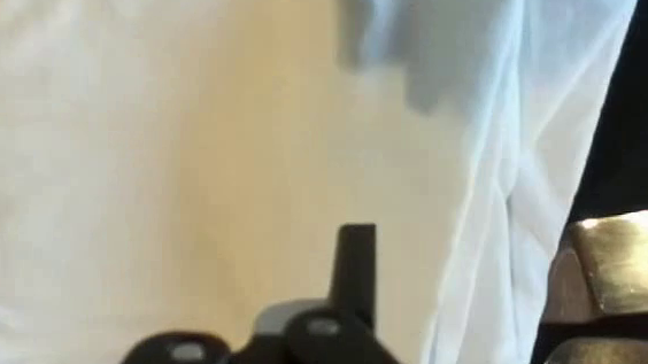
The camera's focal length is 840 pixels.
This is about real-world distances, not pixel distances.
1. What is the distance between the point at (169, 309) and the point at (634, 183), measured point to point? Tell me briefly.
Roughly 16.9 centimeters in a straight line.
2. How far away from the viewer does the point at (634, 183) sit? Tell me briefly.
I'd estimate 30.1 centimeters.
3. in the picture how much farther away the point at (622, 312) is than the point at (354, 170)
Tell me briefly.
My estimate is 6.6 centimeters.
